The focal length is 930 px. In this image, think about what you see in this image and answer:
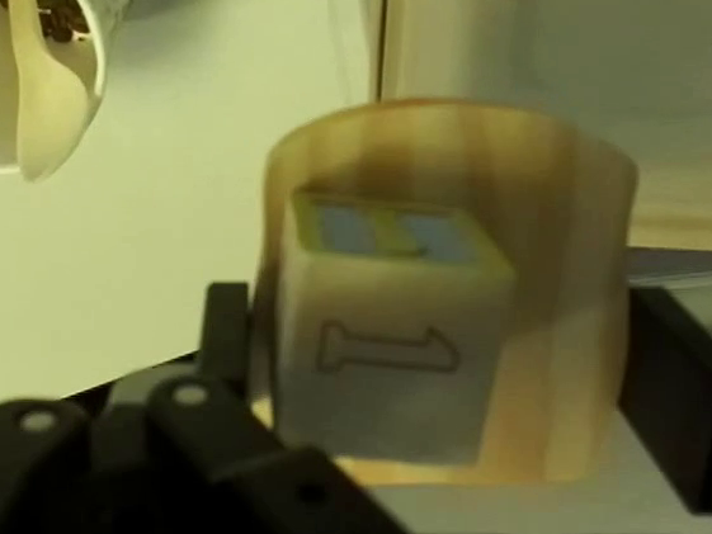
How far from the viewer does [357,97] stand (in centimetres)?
29.0

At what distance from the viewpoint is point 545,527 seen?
41.0 centimetres

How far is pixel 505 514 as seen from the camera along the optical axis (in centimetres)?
42.2

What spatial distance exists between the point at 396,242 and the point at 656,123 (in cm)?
15.4

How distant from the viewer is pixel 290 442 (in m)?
0.145

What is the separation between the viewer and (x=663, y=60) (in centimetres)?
26.3

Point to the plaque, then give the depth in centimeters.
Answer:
(564, 326), 16.4 centimeters

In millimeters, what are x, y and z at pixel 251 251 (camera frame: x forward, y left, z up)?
(462, 52, 8)

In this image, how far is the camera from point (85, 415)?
11.5 centimetres

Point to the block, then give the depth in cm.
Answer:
(387, 353), 14.1 cm

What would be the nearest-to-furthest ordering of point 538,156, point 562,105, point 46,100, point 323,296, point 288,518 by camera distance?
point 288,518 → point 323,296 → point 538,156 → point 562,105 → point 46,100

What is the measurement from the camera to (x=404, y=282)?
0.448ft

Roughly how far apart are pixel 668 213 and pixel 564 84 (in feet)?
0.171

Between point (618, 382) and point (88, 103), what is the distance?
0.630ft

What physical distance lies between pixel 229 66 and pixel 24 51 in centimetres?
11.2

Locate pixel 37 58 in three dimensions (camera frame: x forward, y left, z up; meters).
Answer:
(0.311, 0.110, 0.072)

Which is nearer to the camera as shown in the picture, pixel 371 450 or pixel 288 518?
pixel 288 518

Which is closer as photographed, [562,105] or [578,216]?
[578,216]

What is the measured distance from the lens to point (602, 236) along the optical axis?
0.535ft
